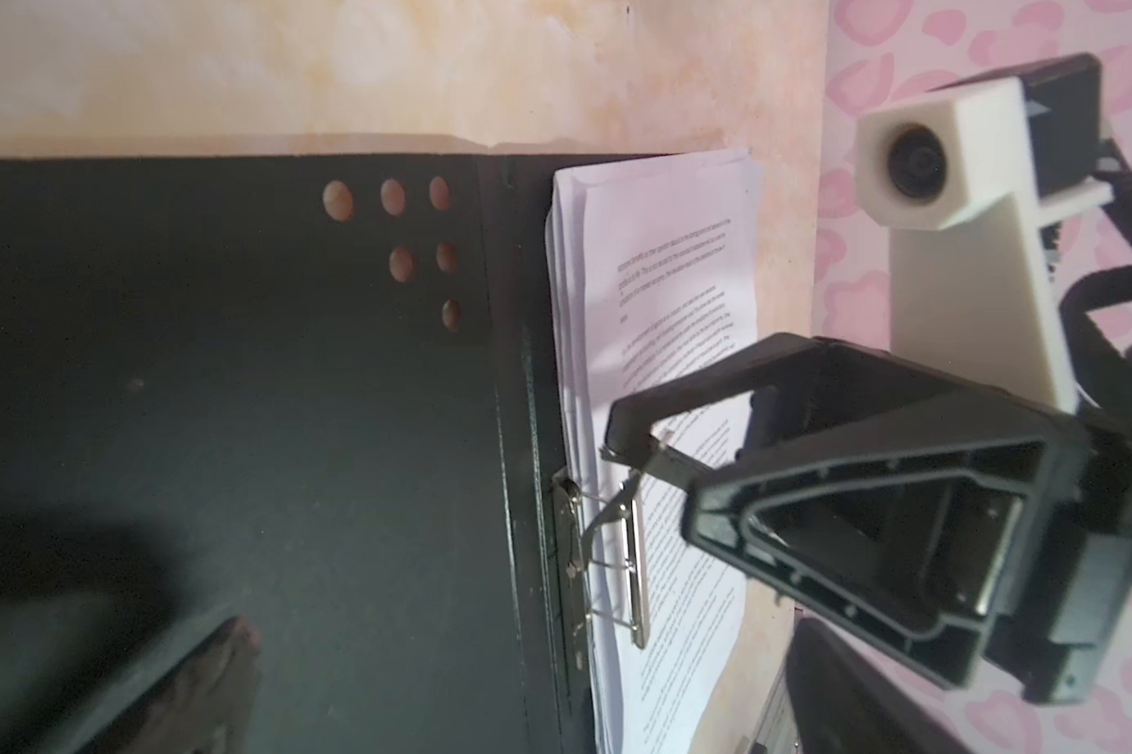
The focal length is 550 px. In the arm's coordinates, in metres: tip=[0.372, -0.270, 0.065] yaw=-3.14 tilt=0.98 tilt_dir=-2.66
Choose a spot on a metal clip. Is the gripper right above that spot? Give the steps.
Metal clip: at (636, 574)
Spot straight below the gripper: (332, 566)
Gap right in the image ≈ 0.132 m
Gap up in the image ≈ -0.050 m
Image right, in the arm's axes = (cos(yaw), sin(yaw)) = (cos(-3.14), sin(-3.14)) = (-1.000, -0.002)
Image up, in the arm's axes = (-sin(yaw), cos(yaw)) = (0.002, -1.000)
Move = gap right × image right + gap up × image up = 0.132 × (-1.000, -0.002) + (-0.050) × (0.002, -1.000) = (-0.132, 0.050) m
New position = tip + move = (0.372, -0.270) + (-0.132, 0.050) = (0.240, -0.220) m
Length of the move = √((-0.132)² + 0.050²) = 0.141 m
Lined up (within 0.02 m)? 0.141 ≥ 0.02, so no
